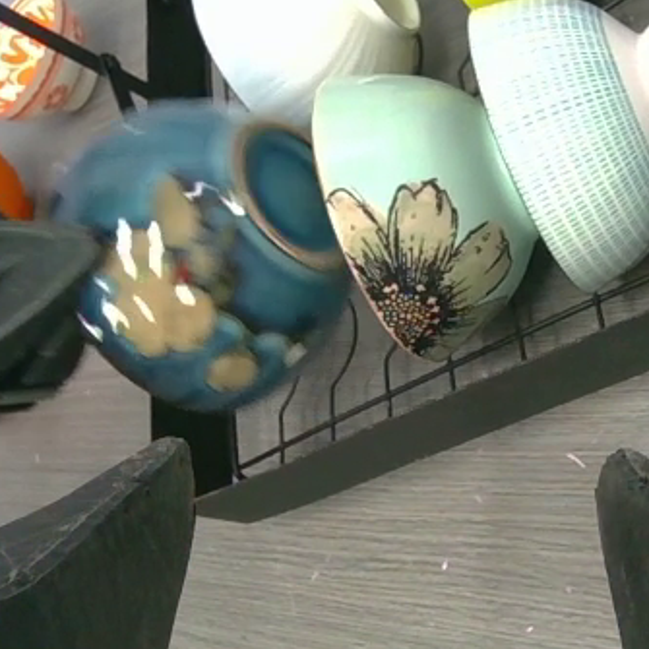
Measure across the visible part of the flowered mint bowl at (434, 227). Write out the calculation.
True size ≈ 9.8 cm
Edge pixels: (367, 77), (478, 327)
Size in the image = √((478 - 367)² + (327 - 77)²) = 274 px
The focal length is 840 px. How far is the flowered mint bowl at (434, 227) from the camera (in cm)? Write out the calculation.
Distance = focal length · true size / size in the image = 840 · 9.8 / 274 = 30.0 cm
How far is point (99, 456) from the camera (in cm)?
55.5
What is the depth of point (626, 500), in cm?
12.9
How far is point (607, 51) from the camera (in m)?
0.26
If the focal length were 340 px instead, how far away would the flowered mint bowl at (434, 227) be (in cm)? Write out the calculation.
Distance = focal length · true size / size in the image = 340 · 9.8 / 274 = 12.2 cm
